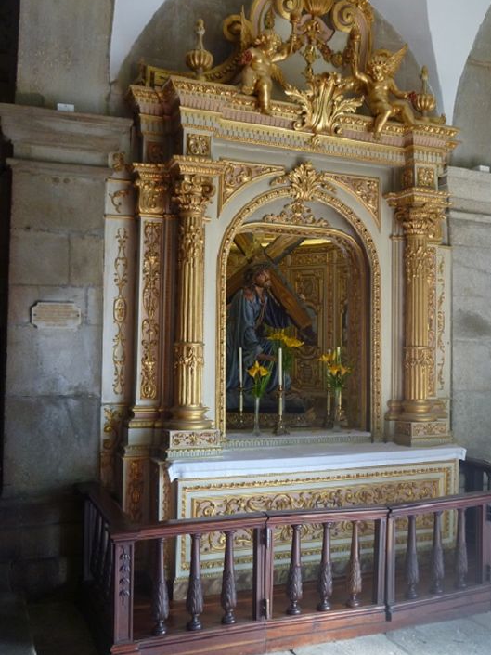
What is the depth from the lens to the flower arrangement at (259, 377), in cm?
501.6
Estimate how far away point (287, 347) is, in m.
5.18
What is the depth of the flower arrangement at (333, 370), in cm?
519.9
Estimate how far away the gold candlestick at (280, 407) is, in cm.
497.7
